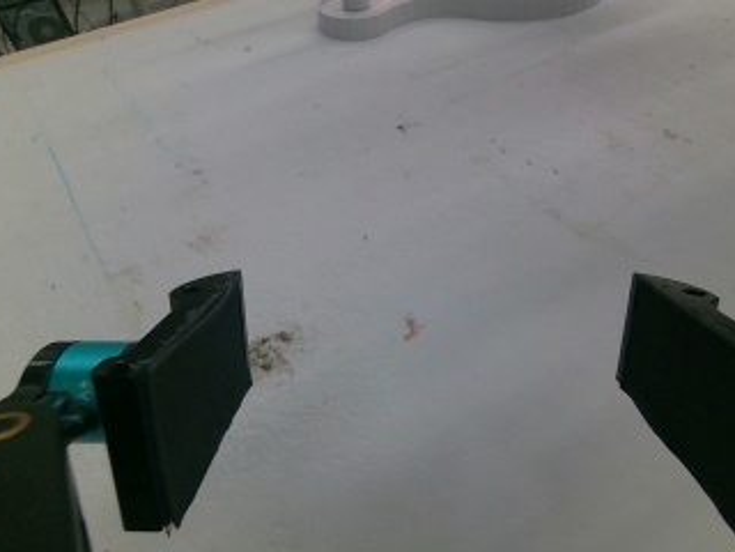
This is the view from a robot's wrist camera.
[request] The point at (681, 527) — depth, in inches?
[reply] Approximately 5.6 in
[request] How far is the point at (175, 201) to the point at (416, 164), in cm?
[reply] Approximately 12.9 cm
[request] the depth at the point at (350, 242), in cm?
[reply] Approximately 23.3 cm
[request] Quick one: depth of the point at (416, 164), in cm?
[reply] Approximately 27.3 cm
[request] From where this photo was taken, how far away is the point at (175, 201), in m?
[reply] Approximately 0.263 m
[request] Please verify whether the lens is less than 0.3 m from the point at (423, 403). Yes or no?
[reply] Yes
